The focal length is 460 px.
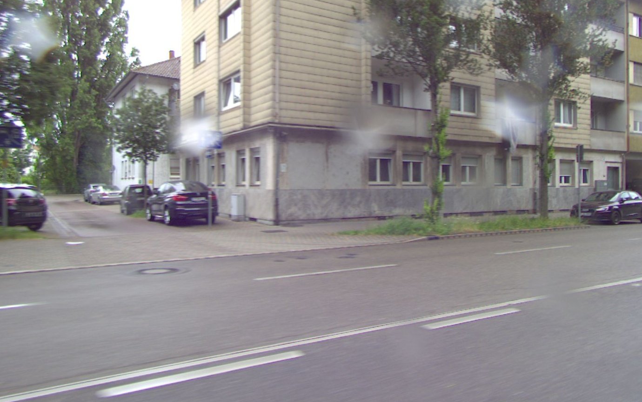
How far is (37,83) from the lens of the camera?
1211cm

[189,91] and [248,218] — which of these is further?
[189,91]

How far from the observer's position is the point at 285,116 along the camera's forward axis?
16577 millimetres

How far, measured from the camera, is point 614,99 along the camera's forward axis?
29219 millimetres

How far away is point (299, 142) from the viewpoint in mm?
16879

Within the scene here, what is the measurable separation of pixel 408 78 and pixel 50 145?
151ft

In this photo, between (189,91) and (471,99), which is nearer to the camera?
(471,99)

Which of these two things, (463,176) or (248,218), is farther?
(463,176)

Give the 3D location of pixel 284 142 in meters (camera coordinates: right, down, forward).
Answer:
(-1.33, -2.06, 16.56)

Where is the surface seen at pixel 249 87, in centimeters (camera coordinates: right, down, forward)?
(-281, -425, 1754)

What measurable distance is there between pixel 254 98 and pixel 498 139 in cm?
1298

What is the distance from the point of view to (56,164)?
169 feet

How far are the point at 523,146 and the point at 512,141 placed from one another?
110cm

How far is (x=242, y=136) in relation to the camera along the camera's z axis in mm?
18159

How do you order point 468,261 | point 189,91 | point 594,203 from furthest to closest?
1. point 189,91
2. point 594,203
3. point 468,261

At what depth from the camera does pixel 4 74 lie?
10979 millimetres

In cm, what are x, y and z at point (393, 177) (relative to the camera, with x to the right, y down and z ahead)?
(304, -95, 1964)

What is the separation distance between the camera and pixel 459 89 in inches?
850

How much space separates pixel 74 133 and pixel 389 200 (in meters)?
46.9

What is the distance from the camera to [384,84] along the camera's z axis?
22653 millimetres

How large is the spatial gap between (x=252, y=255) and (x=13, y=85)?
7940 mm

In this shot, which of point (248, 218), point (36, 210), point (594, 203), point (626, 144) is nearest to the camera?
point (36, 210)

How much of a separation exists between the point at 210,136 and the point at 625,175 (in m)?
30.6
